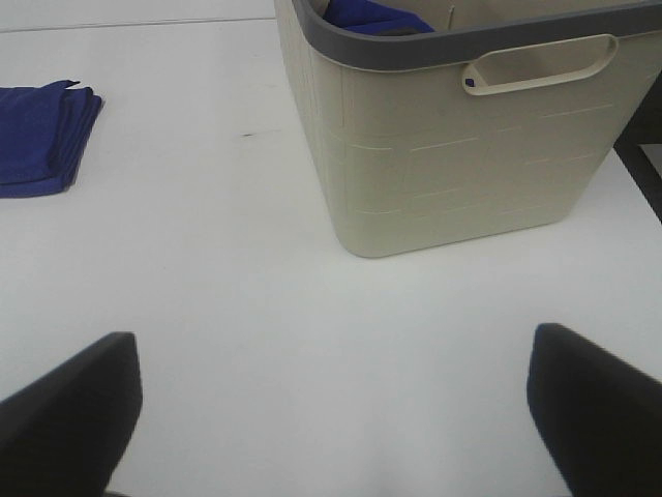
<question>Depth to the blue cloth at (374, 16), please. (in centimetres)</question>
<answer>59.8 centimeters</answer>
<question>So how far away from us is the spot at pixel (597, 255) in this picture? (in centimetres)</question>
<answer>44.4 centimeters</answer>
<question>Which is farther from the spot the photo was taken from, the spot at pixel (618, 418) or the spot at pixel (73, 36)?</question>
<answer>The spot at pixel (73, 36)</answer>
